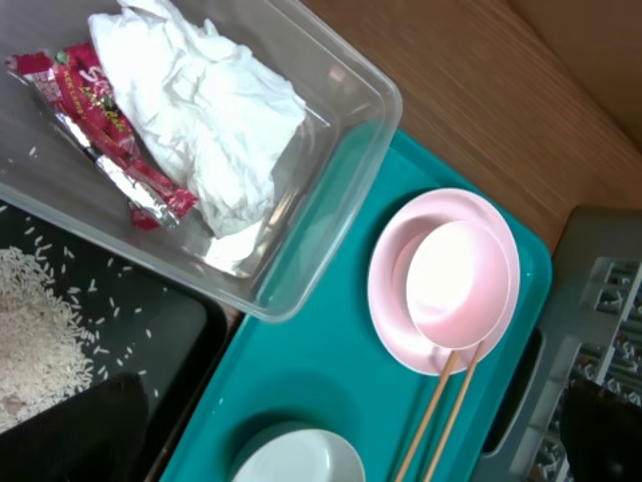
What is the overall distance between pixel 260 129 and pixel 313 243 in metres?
0.104

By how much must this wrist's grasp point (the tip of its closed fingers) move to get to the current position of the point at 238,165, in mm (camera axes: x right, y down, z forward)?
(-69, -92, 246)

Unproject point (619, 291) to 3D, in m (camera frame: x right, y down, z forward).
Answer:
(0.309, 0.052, 0.423)

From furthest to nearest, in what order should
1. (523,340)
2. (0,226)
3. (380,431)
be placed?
(523,340)
(380,431)
(0,226)

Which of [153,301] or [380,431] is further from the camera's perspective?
[380,431]

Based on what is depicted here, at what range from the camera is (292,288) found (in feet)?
1.002

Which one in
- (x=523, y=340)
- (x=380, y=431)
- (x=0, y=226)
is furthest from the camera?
(x=523, y=340)

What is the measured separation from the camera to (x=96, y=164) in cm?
30.3

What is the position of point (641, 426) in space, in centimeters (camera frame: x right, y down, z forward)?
(5.3, 3.1, 6.7)

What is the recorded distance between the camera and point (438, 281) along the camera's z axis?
0.438m

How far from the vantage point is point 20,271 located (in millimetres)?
319

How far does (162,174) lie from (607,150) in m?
0.538

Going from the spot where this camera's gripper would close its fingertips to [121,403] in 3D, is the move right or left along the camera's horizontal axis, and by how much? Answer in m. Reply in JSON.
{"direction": "left", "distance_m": 0.046}

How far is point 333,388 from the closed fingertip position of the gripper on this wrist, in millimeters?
330

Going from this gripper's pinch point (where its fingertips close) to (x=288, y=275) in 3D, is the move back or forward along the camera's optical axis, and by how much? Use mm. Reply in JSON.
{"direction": "forward", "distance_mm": 234}

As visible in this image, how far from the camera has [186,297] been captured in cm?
35.8

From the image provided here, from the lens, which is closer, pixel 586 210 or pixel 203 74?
pixel 203 74

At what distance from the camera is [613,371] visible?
531mm

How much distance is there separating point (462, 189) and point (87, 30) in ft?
1.119

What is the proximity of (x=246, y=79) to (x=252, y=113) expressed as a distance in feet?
0.081

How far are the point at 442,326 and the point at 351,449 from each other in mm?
147

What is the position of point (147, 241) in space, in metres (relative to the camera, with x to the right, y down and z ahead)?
(-0.132, 0.001, 0.343)

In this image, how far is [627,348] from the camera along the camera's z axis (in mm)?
541

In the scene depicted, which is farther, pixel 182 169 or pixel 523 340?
pixel 523 340

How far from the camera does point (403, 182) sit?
1.396ft

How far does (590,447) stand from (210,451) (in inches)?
13.86

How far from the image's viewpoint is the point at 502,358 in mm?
478
